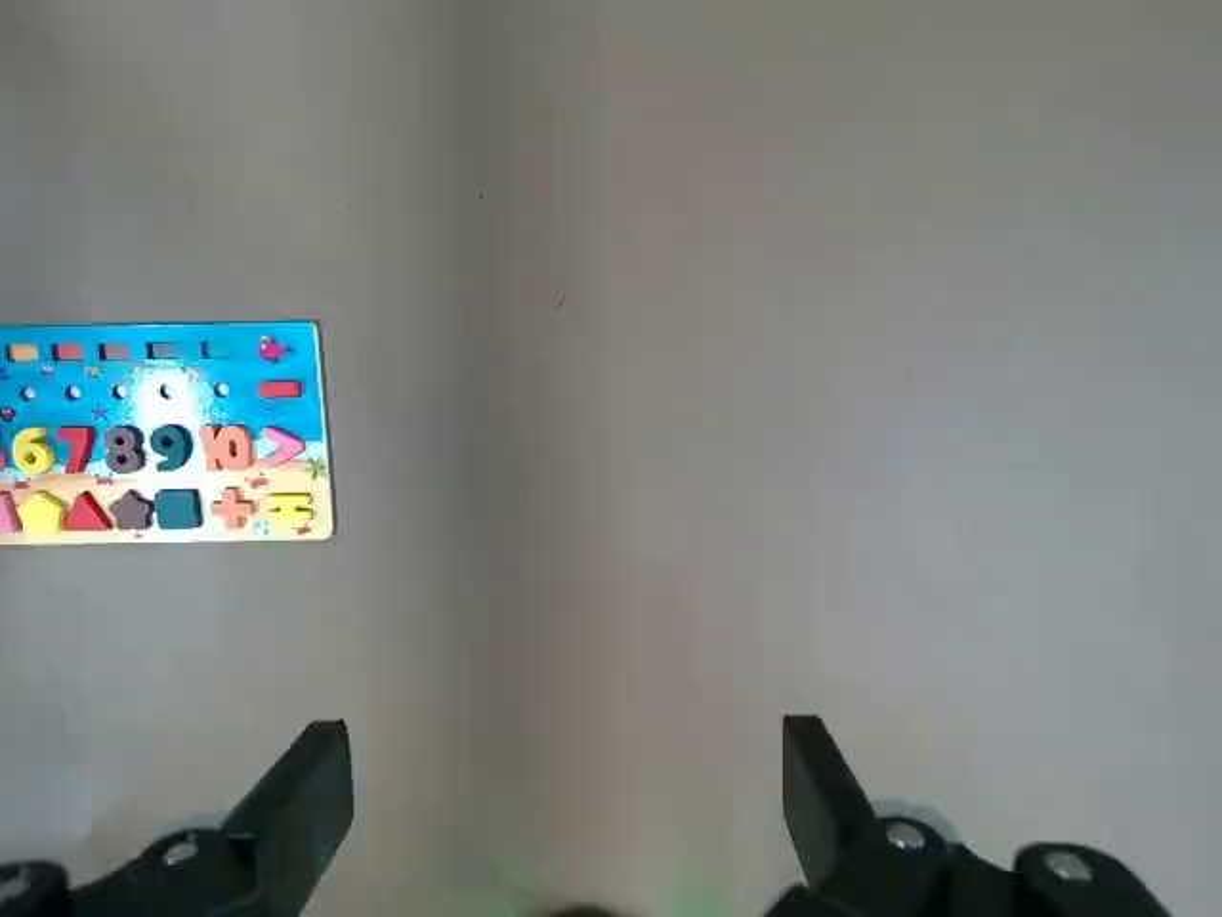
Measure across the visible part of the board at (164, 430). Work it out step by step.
True size ≈ 17.8 cm
Edge pixels: (163, 325), (167, 541)
Apparent size = √((167 - 163)² + (541 - 325)²) = 216 px
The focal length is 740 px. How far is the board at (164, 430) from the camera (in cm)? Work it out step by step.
Depth = focal length × true size / apparent size = 740 × 17.8 / 216 = 61.0 cm
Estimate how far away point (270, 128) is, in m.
0.565
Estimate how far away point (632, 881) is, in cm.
67.3
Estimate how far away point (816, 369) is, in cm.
59.5
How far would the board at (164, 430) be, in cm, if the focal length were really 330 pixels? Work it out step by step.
Depth = focal length × true size / apparent size = 330 × 17.8 / 216 = 27.2 cm
